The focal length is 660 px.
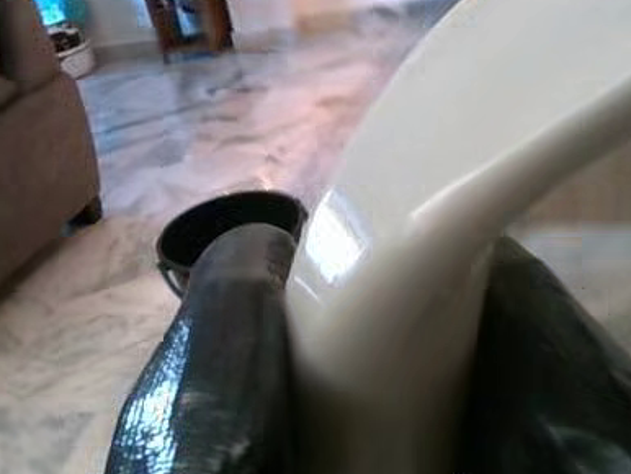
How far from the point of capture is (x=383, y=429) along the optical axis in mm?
67

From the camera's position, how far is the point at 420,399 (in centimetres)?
6.5

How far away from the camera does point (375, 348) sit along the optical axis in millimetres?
61

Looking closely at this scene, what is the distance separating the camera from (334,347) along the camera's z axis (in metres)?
0.063
